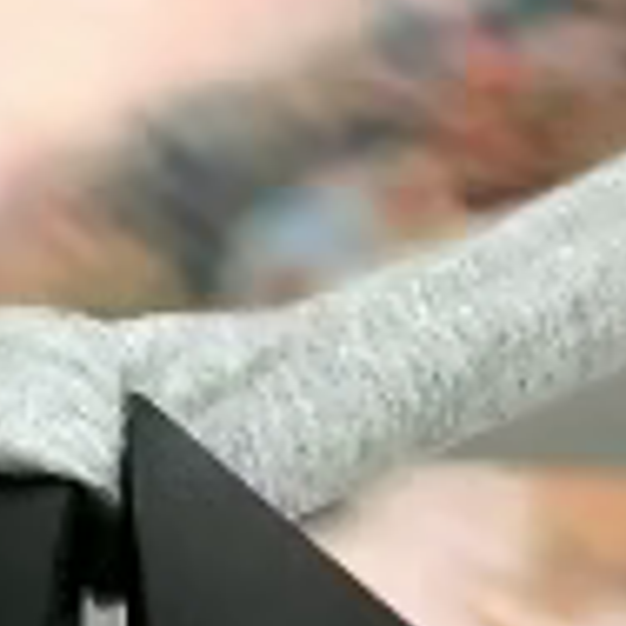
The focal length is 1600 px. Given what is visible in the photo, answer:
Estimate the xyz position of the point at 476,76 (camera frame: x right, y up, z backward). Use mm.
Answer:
(99, 145, -992)

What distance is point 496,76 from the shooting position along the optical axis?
997 millimetres

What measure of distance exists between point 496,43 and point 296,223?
0.22 meters

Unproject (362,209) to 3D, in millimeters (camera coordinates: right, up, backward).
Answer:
(28, 58, -901)

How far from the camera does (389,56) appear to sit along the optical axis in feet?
3.22

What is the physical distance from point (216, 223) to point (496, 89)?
0.733 ft

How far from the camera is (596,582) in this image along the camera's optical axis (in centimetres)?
80.6

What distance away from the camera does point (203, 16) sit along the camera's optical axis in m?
0.96

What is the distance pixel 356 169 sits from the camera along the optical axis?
917 millimetres

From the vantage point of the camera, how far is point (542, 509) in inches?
32.42

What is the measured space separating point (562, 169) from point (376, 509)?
0.27 metres

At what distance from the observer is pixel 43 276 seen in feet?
2.66

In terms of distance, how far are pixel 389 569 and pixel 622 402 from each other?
178mm

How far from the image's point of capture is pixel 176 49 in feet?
3.07

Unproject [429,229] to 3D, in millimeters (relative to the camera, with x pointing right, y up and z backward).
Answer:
(64, 47, -904)

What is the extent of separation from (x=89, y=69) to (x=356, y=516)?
0.995ft

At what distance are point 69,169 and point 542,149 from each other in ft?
0.94

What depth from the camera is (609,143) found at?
0.99m
